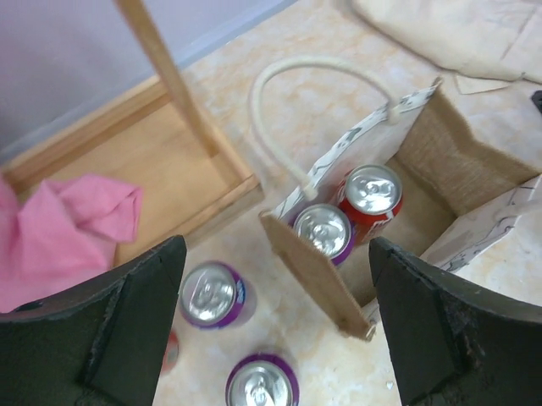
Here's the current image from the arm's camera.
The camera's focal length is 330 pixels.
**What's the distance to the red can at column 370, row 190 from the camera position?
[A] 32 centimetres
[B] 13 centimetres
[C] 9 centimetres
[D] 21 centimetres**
A

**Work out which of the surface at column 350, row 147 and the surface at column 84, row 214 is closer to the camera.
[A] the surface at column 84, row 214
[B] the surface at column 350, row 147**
B

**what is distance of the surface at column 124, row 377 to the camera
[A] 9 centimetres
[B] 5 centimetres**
A

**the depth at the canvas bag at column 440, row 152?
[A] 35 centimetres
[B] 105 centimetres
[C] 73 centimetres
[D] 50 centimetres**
A

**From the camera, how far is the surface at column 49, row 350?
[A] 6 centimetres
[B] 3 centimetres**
A

